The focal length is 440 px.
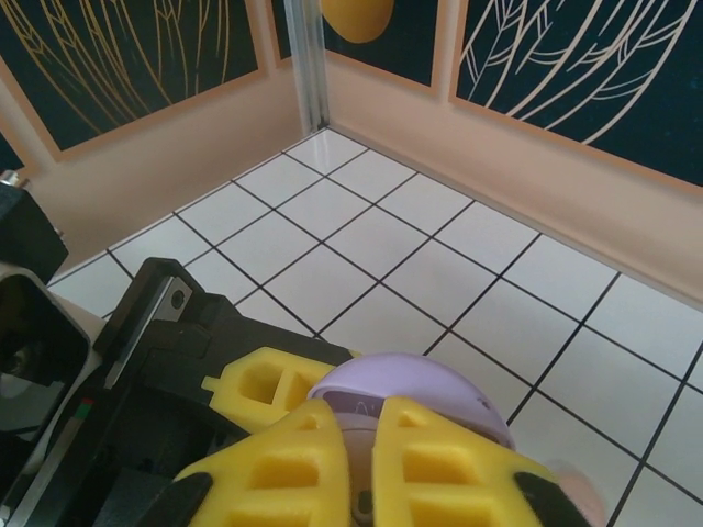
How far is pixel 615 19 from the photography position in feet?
1.32

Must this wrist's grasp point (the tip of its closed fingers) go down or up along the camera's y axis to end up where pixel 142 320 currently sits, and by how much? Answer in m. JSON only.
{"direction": "up", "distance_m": 0.019}

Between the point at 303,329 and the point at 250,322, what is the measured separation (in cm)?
35.4

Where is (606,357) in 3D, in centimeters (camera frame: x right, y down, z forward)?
(25.6, 8.9, 43.0)

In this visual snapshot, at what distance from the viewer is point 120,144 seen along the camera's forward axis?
58.4cm

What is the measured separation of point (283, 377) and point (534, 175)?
529 mm

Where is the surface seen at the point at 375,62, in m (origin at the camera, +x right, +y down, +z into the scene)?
(0.036, -0.308, 0.645)

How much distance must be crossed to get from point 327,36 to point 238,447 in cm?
73.3

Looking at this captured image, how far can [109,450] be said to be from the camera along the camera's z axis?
0.349 feet

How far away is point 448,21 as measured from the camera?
52.4 centimetres

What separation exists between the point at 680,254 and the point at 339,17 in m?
0.55

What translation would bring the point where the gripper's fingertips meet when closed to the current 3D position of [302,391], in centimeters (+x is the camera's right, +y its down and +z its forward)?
(-1.5, -0.2, 2.2)

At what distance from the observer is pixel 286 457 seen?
0.230 feet

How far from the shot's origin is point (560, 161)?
519 millimetres

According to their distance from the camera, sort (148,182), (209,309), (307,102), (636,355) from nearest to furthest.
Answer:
(209,309) < (636,355) < (148,182) < (307,102)

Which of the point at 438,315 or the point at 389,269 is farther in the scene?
the point at 389,269

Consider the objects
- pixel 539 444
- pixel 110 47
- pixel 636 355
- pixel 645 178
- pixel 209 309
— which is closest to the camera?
pixel 209 309

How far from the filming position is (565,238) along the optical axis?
546 millimetres

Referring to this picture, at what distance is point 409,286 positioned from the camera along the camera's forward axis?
50.6 cm

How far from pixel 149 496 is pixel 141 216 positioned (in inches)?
24.23

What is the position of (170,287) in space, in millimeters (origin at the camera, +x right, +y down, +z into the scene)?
(-57, 6, 136)

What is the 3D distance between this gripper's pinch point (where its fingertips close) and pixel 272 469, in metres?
0.03

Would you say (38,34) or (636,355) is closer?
(636,355)

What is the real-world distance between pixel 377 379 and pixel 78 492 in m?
0.07

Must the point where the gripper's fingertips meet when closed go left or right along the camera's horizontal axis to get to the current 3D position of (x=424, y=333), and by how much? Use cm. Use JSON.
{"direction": "right", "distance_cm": 7.6}

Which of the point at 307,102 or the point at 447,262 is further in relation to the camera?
the point at 307,102

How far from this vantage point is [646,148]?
444mm
